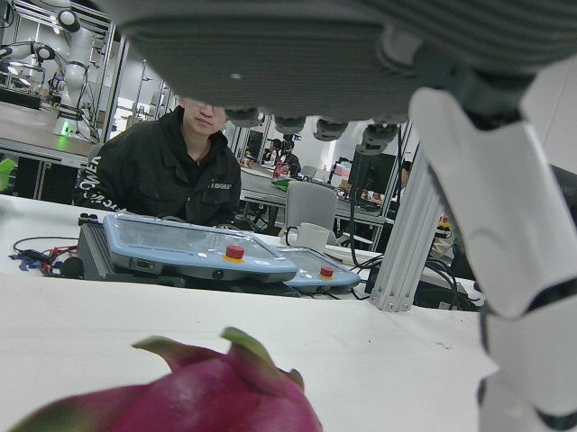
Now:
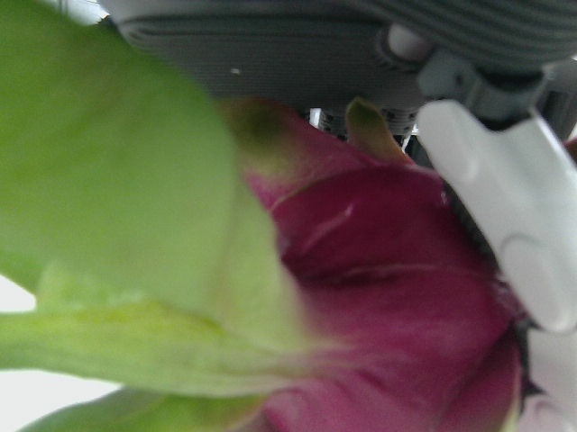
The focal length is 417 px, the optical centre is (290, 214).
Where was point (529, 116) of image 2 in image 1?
on the gripper
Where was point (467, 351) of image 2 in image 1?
out of view
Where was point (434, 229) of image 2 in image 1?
out of view
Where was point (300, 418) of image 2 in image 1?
out of view
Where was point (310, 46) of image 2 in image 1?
moved
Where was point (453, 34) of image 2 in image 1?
on the gripper
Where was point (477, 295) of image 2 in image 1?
out of view
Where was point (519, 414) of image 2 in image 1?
out of view
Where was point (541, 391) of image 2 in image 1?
out of view
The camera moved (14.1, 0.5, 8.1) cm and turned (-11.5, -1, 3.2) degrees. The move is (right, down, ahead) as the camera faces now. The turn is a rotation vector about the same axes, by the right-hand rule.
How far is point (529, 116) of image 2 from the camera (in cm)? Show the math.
In image 1: it moves with the camera, so can't triangulate
Depth ≈ 6.5 cm
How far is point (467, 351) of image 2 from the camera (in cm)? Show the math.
In image 1: out of view, so can't triangulate
Depth ≈ 8.2 cm
